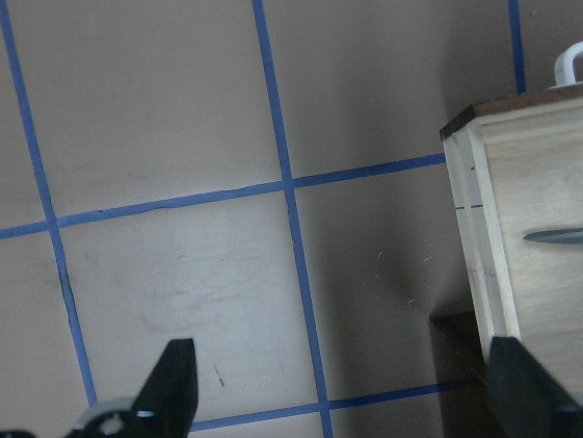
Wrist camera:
Along the camera's viewing axis, the surface at (73, 148) is 48.0 cm out.
In terms of distance to the camera, between the surface at (62, 243) and the surface at (573, 360) the larger belongs to the surface at (62, 243).
The depth of the surface at (377, 191) is 47.8 cm.
In this image, the depth of the surface at (17, 23) is roughly 46.8 cm.
The estimated depth of the surface at (468, 40) from the camera is 45.8 cm.
The surface at (132, 408) sits 10.7 cm from the camera.
